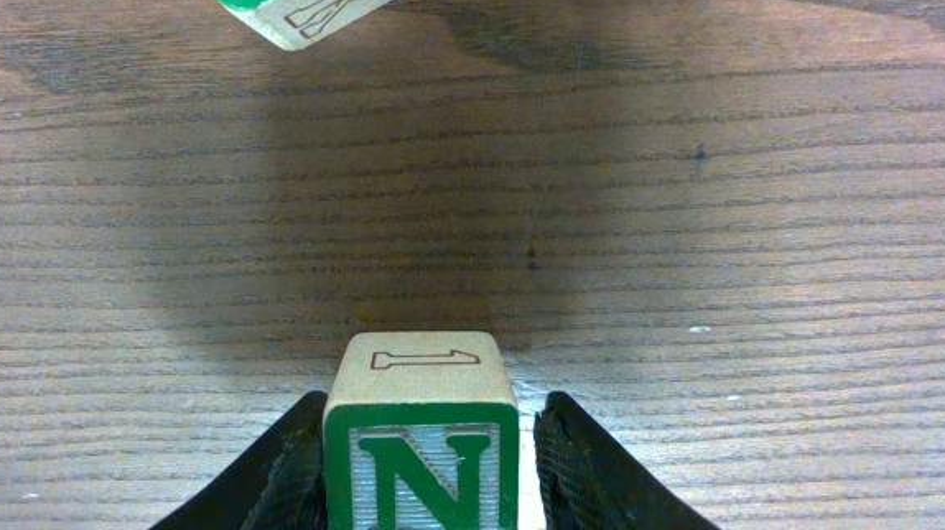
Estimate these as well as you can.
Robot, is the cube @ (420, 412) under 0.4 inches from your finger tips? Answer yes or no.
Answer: no
